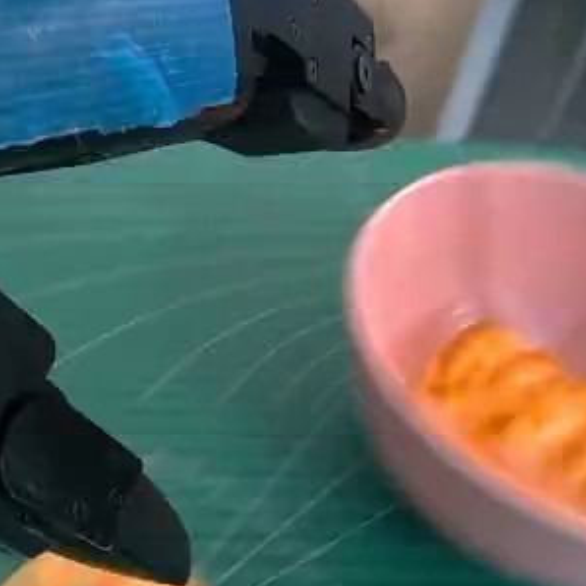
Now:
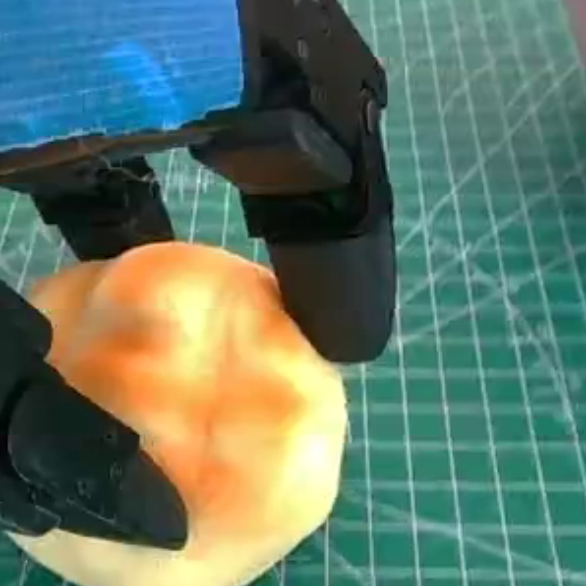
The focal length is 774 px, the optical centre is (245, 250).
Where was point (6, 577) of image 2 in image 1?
out of view
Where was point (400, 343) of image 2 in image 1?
out of view
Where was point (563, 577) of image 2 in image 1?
out of view
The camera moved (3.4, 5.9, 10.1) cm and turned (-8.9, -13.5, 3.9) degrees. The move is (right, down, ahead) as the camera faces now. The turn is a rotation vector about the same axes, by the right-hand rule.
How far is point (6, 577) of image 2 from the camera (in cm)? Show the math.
Same point in image 1: out of view, so can't triangulate
Depth ≈ 16.8 cm
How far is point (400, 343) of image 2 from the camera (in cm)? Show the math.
Same point in image 1: out of view, so can't triangulate
Depth ≈ 19.5 cm
